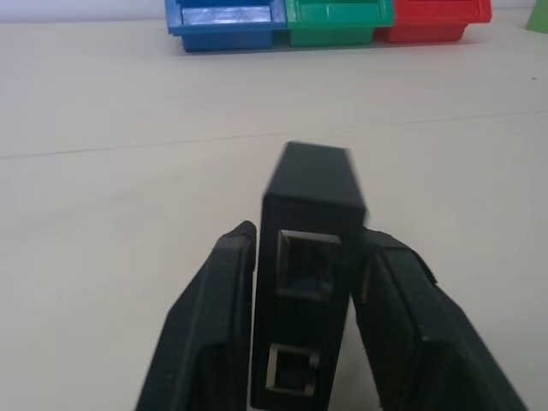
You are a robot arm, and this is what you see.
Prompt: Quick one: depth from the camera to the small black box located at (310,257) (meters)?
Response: 0.077

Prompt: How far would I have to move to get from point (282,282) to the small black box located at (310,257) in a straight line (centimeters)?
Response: 0.9

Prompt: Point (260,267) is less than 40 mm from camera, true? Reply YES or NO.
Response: NO.

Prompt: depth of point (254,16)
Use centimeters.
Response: 34.9

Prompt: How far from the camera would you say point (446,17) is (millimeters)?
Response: 376

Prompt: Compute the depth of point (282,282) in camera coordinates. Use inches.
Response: 3.1

